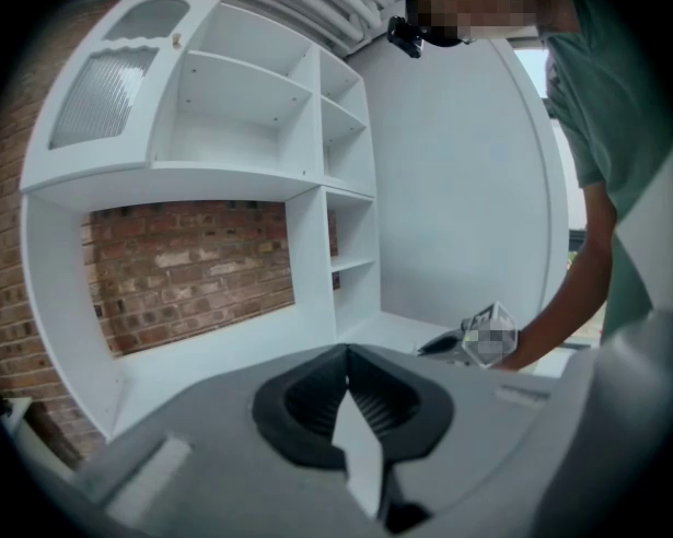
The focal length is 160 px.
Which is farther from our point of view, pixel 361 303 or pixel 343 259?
pixel 361 303

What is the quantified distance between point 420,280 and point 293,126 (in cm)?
94.9

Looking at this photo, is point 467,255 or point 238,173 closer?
point 238,173

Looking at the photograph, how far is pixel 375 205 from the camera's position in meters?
0.643

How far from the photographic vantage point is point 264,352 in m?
0.488

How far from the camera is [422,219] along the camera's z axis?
2.656ft

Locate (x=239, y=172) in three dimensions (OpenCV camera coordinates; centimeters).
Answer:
(-20.5, -20.2, 28.7)

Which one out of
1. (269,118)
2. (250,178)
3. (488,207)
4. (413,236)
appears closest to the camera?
(250,178)

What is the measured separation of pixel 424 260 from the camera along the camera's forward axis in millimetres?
852

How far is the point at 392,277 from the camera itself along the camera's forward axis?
1.003 meters

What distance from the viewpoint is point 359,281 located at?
0.761m

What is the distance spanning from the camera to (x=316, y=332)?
1.979 feet

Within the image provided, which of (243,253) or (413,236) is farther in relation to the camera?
(413,236)

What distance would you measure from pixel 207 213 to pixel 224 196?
0.409ft

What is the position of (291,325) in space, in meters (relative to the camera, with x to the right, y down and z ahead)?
(-0.188, 0.238, 0.666)

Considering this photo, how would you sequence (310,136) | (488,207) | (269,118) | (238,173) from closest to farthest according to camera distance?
(238,173)
(310,136)
(269,118)
(488,207)

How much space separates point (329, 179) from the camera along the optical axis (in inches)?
17.90

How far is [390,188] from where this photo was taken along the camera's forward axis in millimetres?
898

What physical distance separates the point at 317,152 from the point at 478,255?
32.65 inches

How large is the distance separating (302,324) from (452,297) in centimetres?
77.3

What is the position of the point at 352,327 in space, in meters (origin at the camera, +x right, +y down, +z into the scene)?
(0.061, 0.218, 0.595)

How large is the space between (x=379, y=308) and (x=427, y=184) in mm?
695

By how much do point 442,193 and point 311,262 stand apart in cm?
74.4
